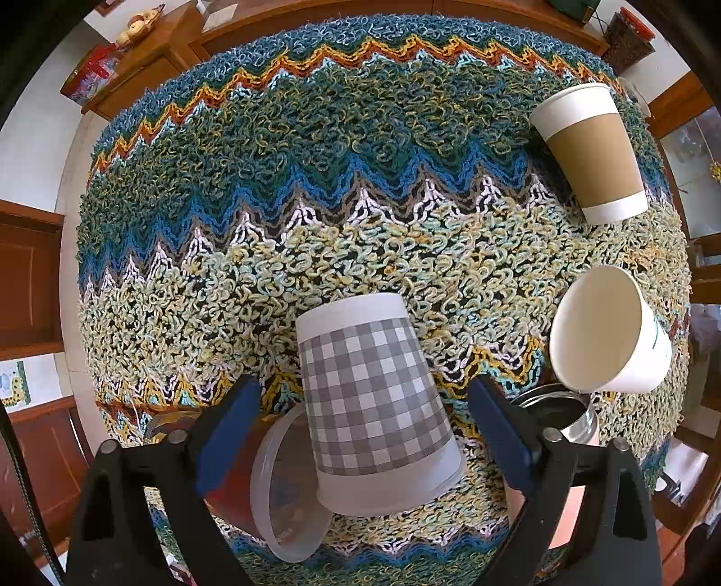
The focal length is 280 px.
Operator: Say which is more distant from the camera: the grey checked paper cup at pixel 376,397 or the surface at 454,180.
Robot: the surface at 454,180
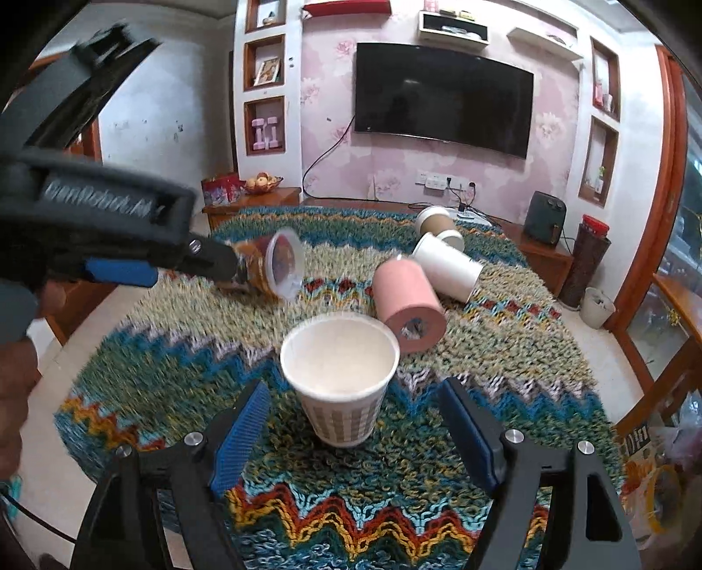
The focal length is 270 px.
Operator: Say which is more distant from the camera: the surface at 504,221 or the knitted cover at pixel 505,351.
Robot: the surface at 504,221
